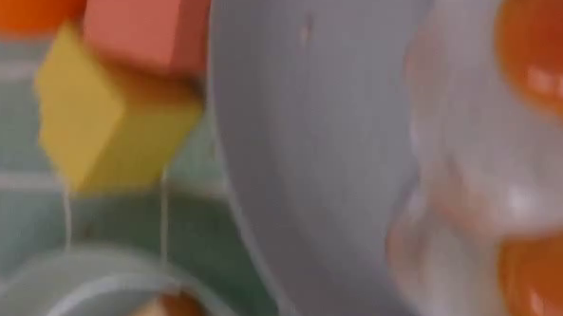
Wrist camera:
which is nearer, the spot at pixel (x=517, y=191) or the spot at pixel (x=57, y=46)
spot at pixel (x=517, y=191)
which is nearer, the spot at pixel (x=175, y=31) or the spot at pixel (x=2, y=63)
spot at pixel (x=175, y=31)
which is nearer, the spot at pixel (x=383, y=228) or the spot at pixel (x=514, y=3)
spot at pixel (x=514, y=3)
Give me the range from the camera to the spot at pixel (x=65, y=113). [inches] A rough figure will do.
11
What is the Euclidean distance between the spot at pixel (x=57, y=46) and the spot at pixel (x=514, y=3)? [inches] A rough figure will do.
6
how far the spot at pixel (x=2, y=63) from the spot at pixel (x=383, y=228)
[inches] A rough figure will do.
7
